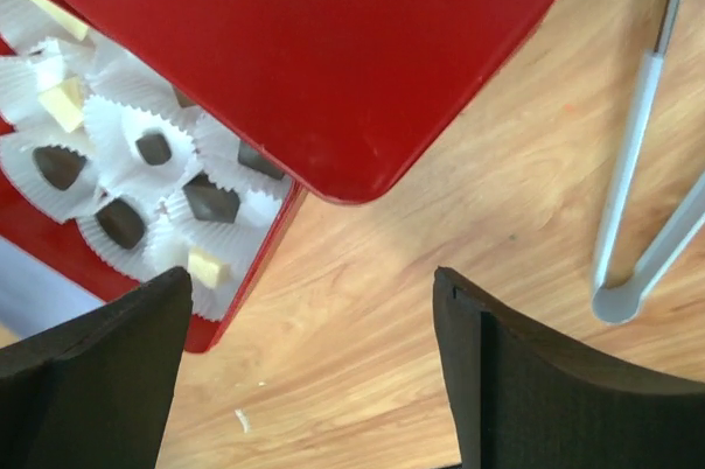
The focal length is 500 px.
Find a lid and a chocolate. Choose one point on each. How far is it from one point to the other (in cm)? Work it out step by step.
Lid: pixel (334, 37), depth ≈ 17.5 cm
Chocolate: pixel (214, 203), depth ≈ 29.0 cm
Gap in the image plane ≈ 8.9 cm
Depth gap = 29.0 − 17.5 = 11.5 cm
Straight-line distance = √(gap in the image plane² + depth gap²) = √(8.9² + 11.5²) = 14.5 cm
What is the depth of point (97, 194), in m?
0.321
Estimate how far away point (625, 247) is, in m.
0.243
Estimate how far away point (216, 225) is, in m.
0.298
